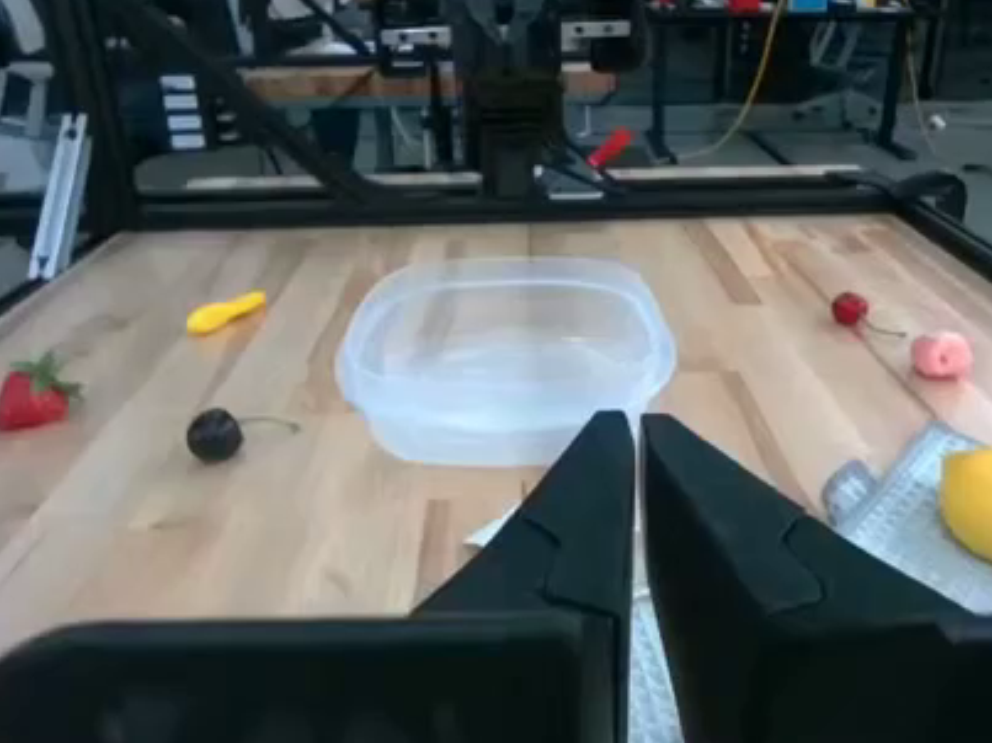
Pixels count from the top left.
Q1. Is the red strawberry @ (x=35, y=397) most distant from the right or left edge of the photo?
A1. right

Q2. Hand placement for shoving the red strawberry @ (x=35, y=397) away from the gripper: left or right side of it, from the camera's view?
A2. right

